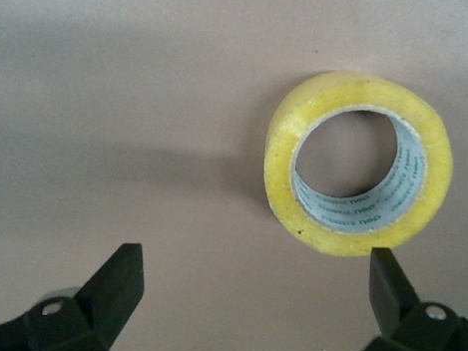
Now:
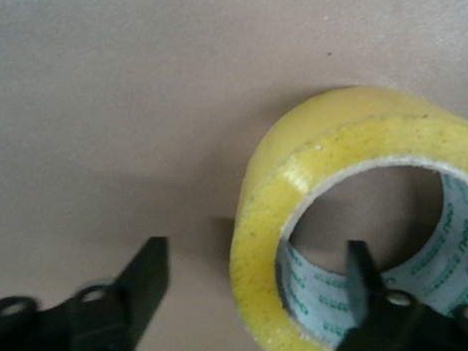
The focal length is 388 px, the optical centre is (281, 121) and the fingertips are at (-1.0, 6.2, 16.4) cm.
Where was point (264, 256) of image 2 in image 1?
[283, 168]
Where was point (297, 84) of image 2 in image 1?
[298, 71]
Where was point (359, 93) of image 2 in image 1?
[335, 73]
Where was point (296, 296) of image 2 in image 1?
[304, 198]
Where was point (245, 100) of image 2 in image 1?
[266, 83]
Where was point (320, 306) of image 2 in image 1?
[319, 208]
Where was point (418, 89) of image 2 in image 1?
[374, 70]
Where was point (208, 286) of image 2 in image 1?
[241, 208]
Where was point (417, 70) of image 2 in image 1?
[372, 58]
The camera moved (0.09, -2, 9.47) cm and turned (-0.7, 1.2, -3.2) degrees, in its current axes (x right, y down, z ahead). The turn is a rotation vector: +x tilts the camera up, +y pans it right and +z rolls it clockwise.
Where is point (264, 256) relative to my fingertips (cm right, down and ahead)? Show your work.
Match in image 1: (283, 168)
Lens distortion: small
Without the rotation = (283, 168) rotated by (0.7, -1.2, 3.2) degrees = (272, 163)
Disparity in y = 163 − 256 = -93 px
Pixels from centre = 163 − 121 = 42 px
Depth = (focal length × move down − pixels from centre × move ahead) ÷ disparity = (388 × (-2) − 42 × 9.47) ÷ (-93) = (-776 − 397.74) ÷ (-93) = -1173.74 ÷ (-93) = 12.6 cm
Right of the camera = (x − centre x) × depth ÷ focal length = (264 − 281) × 12.6 ÷ 388 = -0.6 cm
Down from the camera = (y − centre y) × depth ÷ focal length = (256 − 121) × 12.6 ÷ 388 = 4.4 cm
From the fingertips = (right, down, depth) − fingertips = (-0.6, 4.4, 12.6) − (-1.0, 6.2, 16.4) = (0.4, -1.8, -3.8) cm
Between the fingers? no
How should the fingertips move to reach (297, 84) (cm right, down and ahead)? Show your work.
Match in image 1: (298, 71)
Lens distortion: small
Without the rotation = (298, 71) rotated by (0.7, -1.2, 3.2) degrees = (293, 67)
Disparity in y = 67 − 84 = -17 px
Pixels from centre = 67 − 121 = -54 px
Depth = (focal length × move down − pixels from centre × move ahead) ÷ disparity = (388 × (-2) − (-54) × 9.47) ÷ (-17) = (-776 − (-511.38)) ÷ (-17) = -264.62 ÷ (-17) = 15.6 cm
Right of the camera = (x − centre x) × depth ÷ focal length = (297 − 281) × 15.6 ÷ 388 = 0.6 cm
Down from the camera = (y − centre y) × depth ÷ focal length = (84 − 121) × 15.6 ÷ 388 = -1.5 cm
From the fingertips = (right, down, depth) − fingertips = (0.6, -1.5, 15.6) − (-1.0, 6.2, 16.4) = (1.6, -7.7, -0.8) cm
Between the fingers? no
